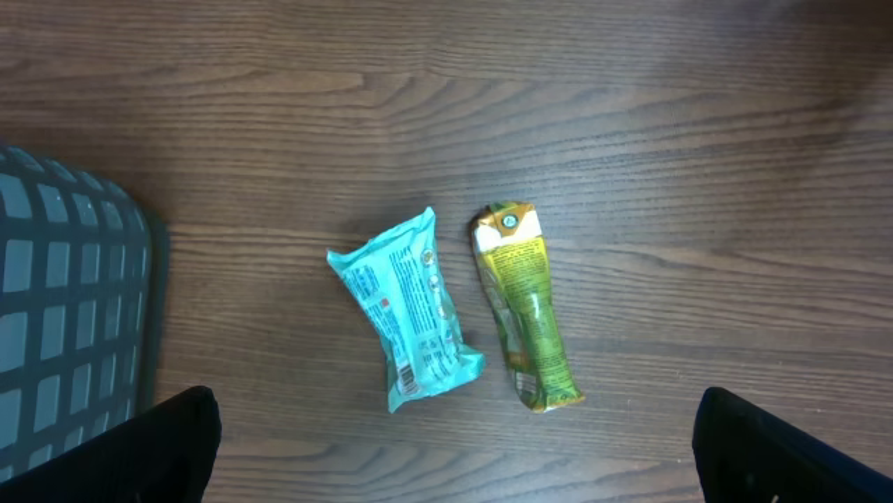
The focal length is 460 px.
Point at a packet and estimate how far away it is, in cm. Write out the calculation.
Location: (388, 273)
Edges: (380, 235), (444, 391)
Span in pixels = √((444 - 380)² + (391 - 235)²) = 169 px
True span ≈ 11.8 cm
Distance = focal length × true span / span in pixels = 460 × 11.8 / 169 = 32.1 cm
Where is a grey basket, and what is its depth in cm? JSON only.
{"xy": [76, 228], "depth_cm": 23.7}
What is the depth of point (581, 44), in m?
0.344
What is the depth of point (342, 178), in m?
0.346
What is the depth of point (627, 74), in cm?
34.3
